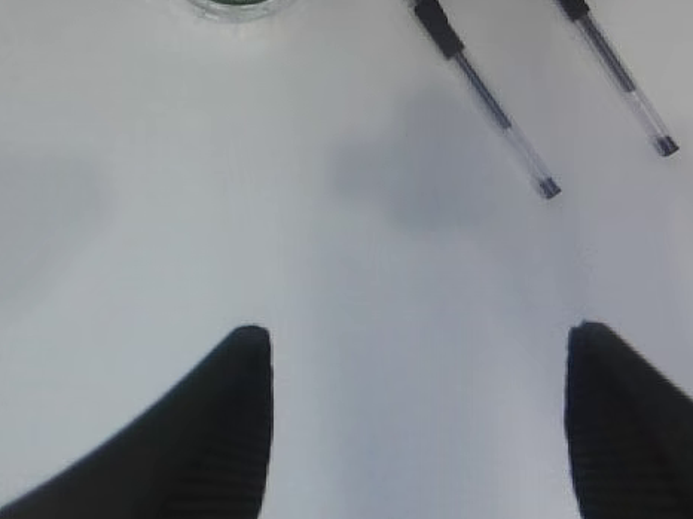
Relative to the TCP, is the pens seen at [460, 60] off to the right? Answer yes or no. yes
How far should the end effector advance along its axis to be level with the pens seen at [460, 60] in inches? A rough figure will do. 10 in
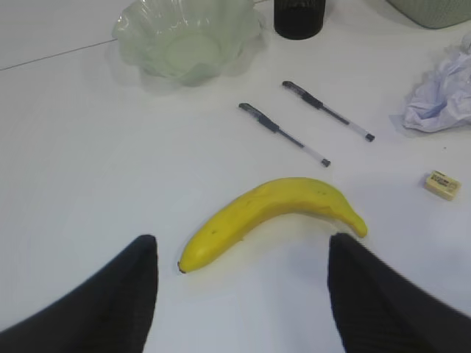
Relative to the TCP, is the banana seen at [265, 201] off to the right? Answer yes or no. yes
How far should the end effector advance along its axis to be level with the banana seen at [265, 201] in inches? A rough figure will do. 10 in
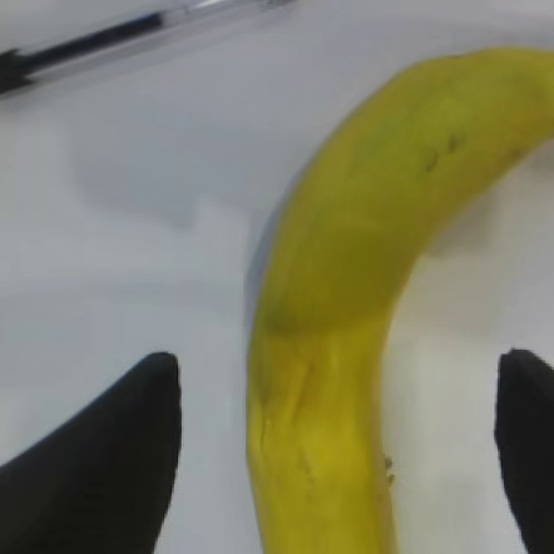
Relative to the TCP, is the pen off to the right? Answer yes or no. no
How far should the end effector advance along its axis to be level with the pen in inches? A rough figure will do. 3 in
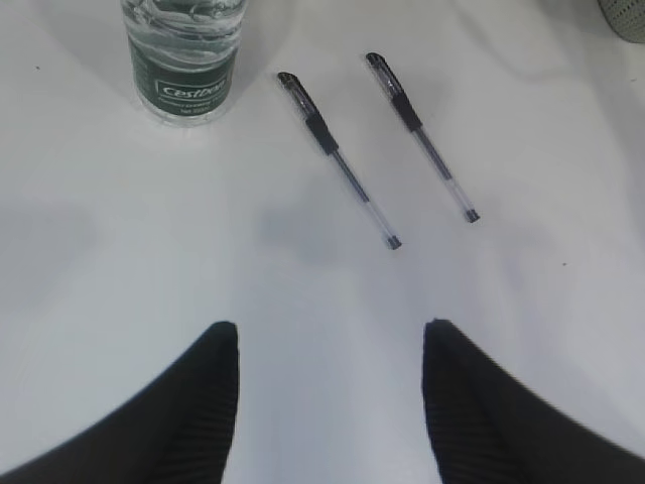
Relative to the TCP, is the bottle seen at [184, 61] off to the right? Answer yes or no. no
How far should the end effector advance along its axis to be level with the bottle seen at [184, 61] in inches? A rough figure will do. 6 in
